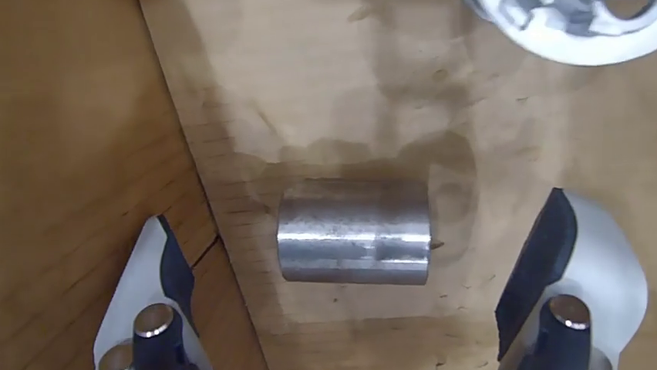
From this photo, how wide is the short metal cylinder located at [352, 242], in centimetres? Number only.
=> 4
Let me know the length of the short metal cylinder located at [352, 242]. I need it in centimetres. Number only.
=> 5
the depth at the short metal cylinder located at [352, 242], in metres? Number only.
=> 0.12
